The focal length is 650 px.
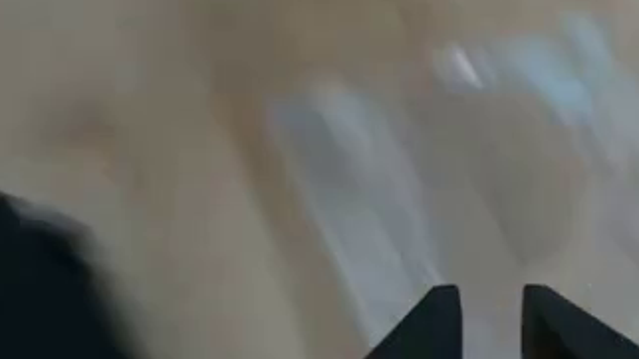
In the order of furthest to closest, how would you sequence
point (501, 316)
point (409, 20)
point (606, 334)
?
point (409, 20), point (501, 316), point (606, 334)

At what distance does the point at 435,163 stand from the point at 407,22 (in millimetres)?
74

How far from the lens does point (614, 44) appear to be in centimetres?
28.9

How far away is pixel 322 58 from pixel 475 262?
0.367 ft

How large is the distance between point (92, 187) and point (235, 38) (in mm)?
86

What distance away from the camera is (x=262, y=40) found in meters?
0.29

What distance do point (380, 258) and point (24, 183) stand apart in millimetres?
135

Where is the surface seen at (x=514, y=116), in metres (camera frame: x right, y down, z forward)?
(0.085, -0.028, 0.271)

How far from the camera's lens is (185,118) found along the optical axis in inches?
10.79

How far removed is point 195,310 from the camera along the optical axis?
237 mm

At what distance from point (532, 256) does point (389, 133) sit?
0.08 m

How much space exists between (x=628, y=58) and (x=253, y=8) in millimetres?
174

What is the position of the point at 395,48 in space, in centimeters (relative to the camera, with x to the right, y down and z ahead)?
(3.5, -5.8, 28.9)

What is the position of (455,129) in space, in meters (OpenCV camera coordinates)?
(0.058, -0.021, 0.269)

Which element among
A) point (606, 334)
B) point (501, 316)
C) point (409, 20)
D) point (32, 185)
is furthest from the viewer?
point (409, 20)

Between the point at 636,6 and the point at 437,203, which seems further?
the point at 636,6

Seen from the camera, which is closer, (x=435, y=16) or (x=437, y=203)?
(x=437, y=203)

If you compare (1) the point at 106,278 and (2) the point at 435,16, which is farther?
(2) the point at 435,16

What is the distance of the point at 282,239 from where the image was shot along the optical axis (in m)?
0.25

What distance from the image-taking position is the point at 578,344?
0.08 m

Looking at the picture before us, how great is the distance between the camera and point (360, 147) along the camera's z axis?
266 millimetres

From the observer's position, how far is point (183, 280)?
242mm

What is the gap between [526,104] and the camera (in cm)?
27.4
